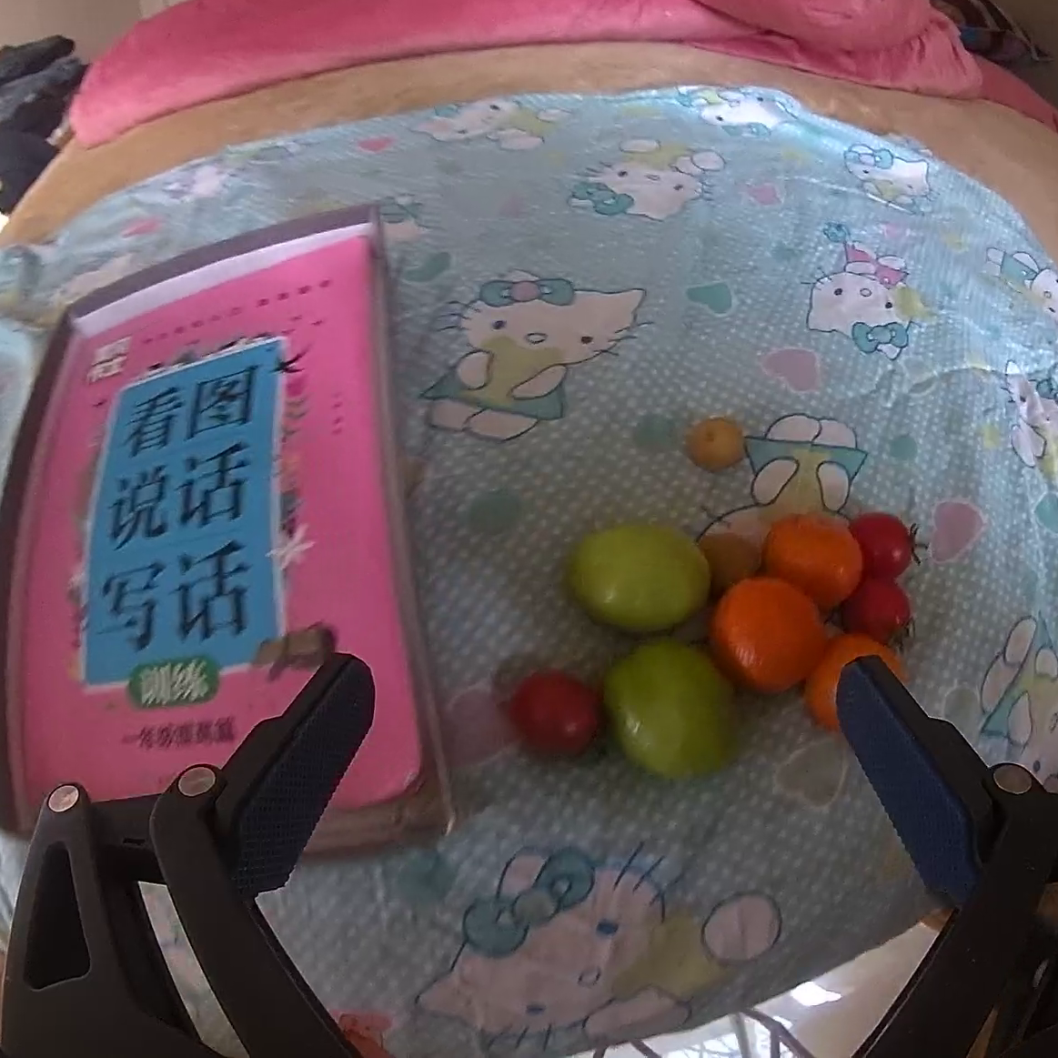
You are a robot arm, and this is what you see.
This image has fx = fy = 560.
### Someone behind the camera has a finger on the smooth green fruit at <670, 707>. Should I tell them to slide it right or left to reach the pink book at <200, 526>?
left

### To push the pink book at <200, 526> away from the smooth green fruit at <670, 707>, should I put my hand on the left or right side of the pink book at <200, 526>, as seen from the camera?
right

